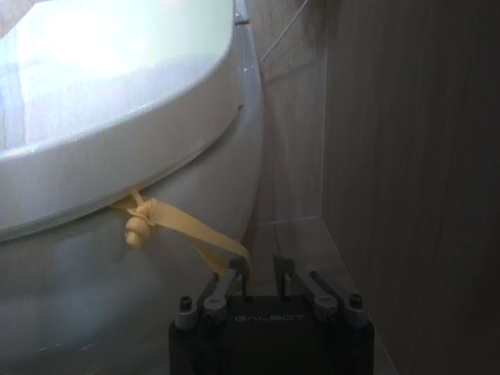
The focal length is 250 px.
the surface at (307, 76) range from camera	75cm.
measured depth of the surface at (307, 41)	73cm.
